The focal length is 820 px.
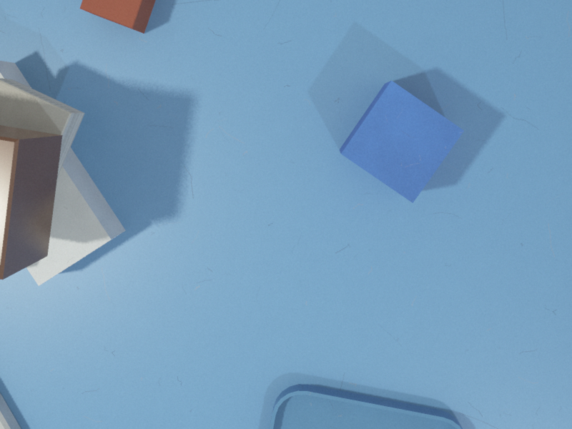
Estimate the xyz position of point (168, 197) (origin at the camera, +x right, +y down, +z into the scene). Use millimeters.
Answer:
(-65, -9, 454)

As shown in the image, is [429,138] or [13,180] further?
[429,138]

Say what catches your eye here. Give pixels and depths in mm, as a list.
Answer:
- block [400, 141]: 402 mm

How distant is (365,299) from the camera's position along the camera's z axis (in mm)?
456

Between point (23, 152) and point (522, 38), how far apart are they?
26.0 centimetres

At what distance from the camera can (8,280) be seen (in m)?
0.464

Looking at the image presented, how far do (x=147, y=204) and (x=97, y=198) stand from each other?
28 mm

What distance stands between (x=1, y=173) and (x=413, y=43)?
0.730 ft

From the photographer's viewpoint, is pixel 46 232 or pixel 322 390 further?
pixel 322 390

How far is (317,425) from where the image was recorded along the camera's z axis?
1.520 ft

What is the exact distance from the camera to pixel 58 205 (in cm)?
42.4

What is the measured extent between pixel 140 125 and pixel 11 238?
0.122 m

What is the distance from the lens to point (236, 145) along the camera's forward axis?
44.9 centimetres

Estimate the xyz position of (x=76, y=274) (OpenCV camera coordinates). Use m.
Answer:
(-0.118, 0.033, 0.461)

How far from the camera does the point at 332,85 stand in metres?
0.442

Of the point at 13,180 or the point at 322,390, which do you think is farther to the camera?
the point at 322,390

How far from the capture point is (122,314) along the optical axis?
0.463 meters

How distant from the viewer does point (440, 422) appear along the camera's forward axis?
460 mm
